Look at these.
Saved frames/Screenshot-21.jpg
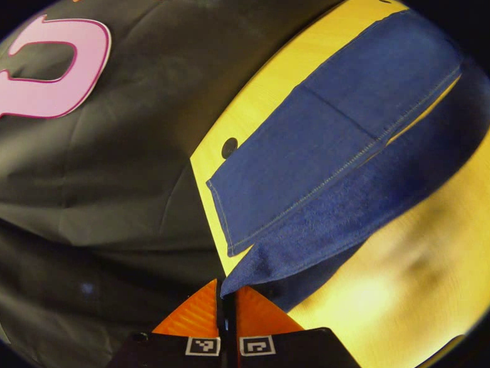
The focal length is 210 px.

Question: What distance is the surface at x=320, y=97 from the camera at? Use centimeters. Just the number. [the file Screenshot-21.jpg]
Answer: 26.5

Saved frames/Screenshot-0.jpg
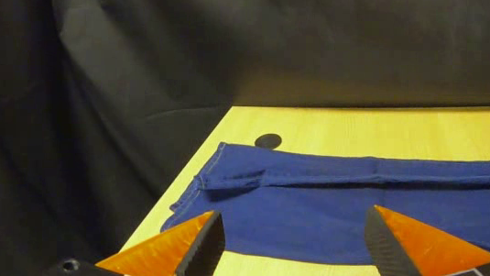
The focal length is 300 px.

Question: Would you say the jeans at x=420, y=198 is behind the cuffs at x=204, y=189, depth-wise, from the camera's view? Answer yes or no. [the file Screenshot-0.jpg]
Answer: no

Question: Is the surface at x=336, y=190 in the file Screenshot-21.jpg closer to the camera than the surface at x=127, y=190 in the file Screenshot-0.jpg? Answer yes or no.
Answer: yes

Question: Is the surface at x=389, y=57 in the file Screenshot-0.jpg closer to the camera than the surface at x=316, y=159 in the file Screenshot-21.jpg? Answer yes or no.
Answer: no

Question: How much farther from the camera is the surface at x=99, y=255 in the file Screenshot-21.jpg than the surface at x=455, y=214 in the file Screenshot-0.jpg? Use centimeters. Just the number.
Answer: 20.0

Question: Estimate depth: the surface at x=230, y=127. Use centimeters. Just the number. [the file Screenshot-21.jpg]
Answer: 41.3

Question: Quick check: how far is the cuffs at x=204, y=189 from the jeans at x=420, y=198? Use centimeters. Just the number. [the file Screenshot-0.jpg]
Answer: 33.5

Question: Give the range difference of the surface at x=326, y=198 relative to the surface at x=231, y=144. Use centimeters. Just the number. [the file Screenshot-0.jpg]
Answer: -17.6

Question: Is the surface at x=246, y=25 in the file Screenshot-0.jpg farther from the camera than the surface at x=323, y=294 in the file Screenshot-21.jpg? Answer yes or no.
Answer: yes

